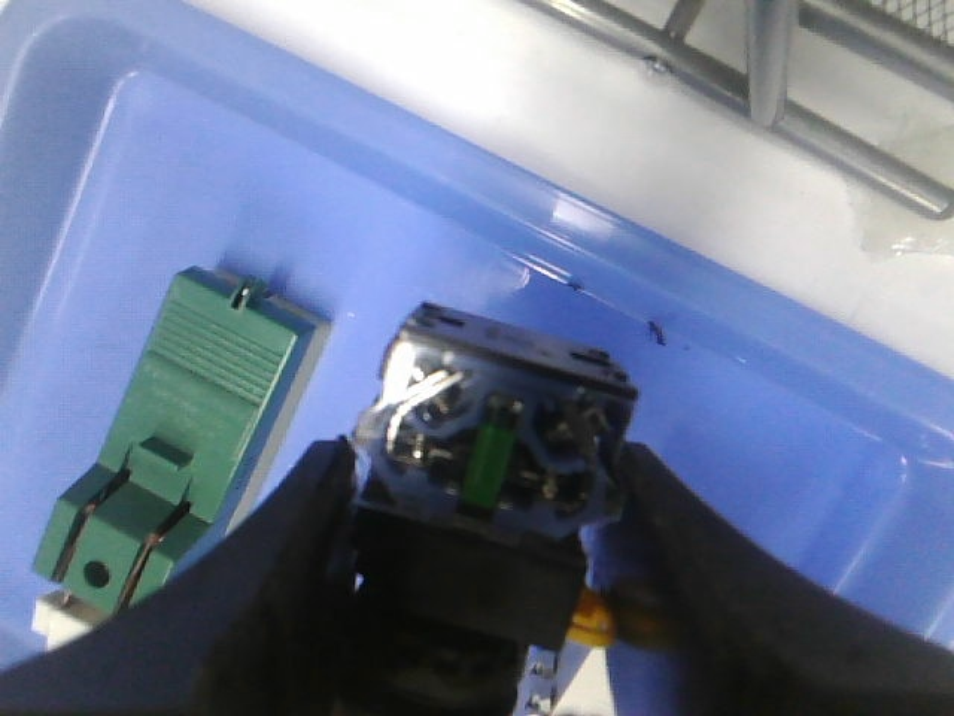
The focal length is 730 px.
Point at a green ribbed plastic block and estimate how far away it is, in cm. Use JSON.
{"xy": [188, 416], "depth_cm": 23.2}
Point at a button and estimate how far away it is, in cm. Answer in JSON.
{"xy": [500, 454], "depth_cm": 10.3}
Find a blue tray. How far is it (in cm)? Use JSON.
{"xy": [744, 360], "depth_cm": 22.7}
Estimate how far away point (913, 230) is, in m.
0.224
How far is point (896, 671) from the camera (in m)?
0.062
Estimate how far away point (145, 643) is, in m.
0.066
